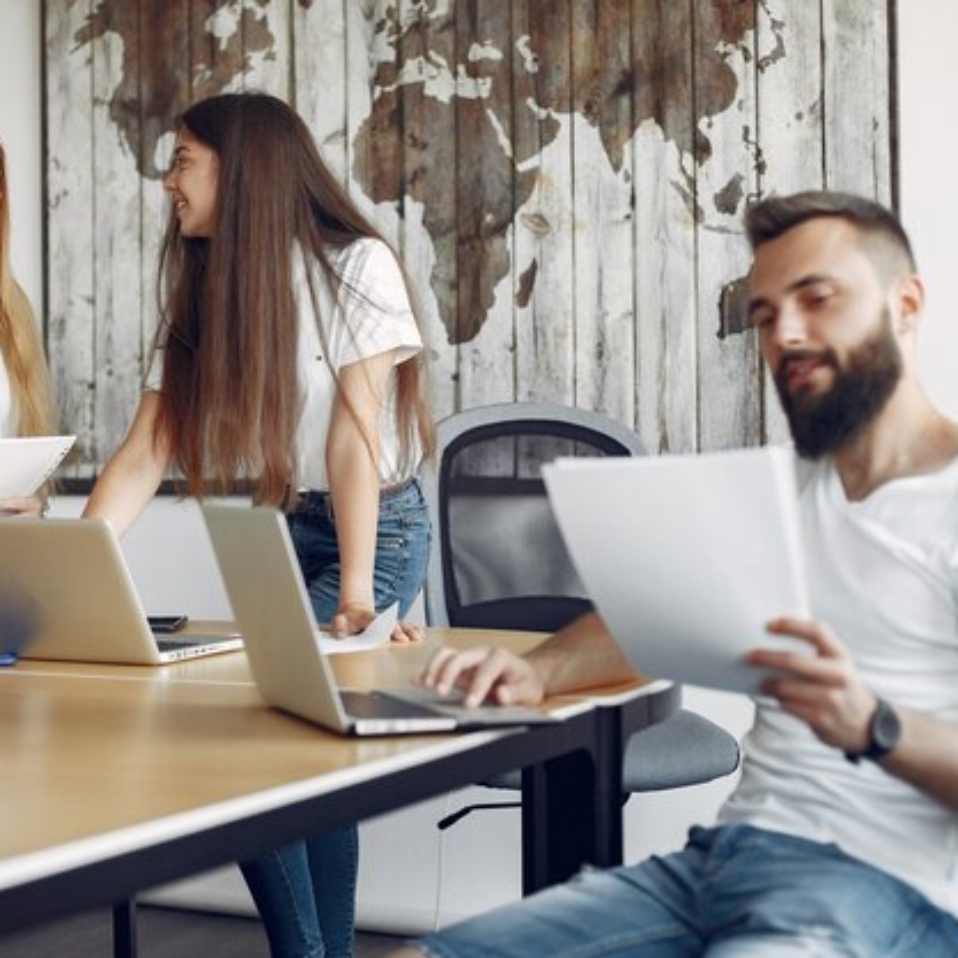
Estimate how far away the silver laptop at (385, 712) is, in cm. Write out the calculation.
Edges: (206, 501), (511, 728)
Physical span: about 33.8 cm
Span in pixels = sqrt((511 - 206)^2 + (728 - 501)^2) = 380 px
Focal length: about 1710 px
Distance = focal length * physical span / span in pixels = 1710 * 33.8 / 380 = 152.1 cm
